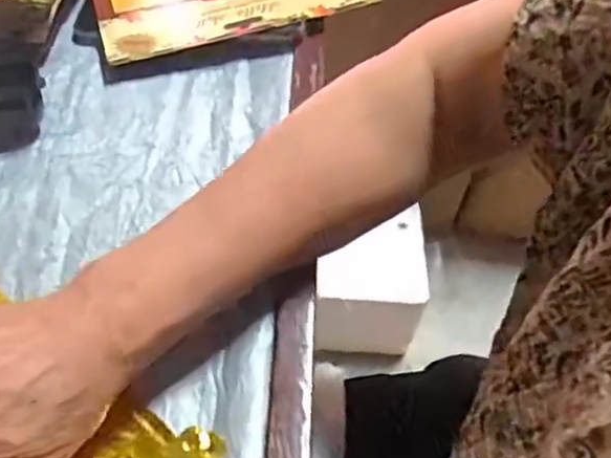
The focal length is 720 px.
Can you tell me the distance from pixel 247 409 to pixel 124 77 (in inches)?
9.98

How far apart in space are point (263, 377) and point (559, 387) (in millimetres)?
132

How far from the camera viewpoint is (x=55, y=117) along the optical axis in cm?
45.4

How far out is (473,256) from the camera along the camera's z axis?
119.7cm

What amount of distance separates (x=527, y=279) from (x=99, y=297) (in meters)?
0.221

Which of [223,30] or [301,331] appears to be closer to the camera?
[301,331]

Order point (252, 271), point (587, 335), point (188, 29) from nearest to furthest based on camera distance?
point (587, 335) < point (252, 271) < point (188, 29)

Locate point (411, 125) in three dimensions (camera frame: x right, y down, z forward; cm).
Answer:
(5.0, -5.0, 35.0)

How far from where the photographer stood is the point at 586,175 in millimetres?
322

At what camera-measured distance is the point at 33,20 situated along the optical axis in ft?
1.492

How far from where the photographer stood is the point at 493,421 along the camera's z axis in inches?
12.93

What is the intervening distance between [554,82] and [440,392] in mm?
302

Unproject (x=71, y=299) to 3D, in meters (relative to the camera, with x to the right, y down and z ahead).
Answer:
(-0.105, 0.031, 0.312)

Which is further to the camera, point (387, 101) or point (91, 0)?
point (91, 0)

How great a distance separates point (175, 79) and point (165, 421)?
244mm

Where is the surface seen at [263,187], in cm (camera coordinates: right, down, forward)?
(-2.1, -2.0, 33.7)

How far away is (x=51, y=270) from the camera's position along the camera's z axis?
1.274ft

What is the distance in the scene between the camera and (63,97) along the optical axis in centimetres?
46.8

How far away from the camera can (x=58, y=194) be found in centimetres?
41.7

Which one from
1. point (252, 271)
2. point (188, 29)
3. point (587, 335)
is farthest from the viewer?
point (188, 29)

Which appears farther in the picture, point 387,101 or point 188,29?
point 188,29

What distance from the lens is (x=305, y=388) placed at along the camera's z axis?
34.6 centimetres

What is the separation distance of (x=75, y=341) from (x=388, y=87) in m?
0.192
